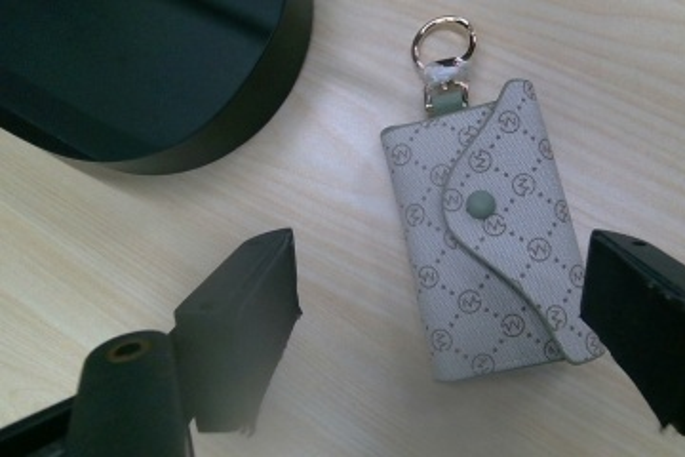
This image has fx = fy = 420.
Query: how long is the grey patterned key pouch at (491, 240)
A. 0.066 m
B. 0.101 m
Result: B
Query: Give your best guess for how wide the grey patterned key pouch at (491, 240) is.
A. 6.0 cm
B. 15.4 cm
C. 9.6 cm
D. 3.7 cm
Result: A
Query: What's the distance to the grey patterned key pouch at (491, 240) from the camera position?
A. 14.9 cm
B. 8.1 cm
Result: A
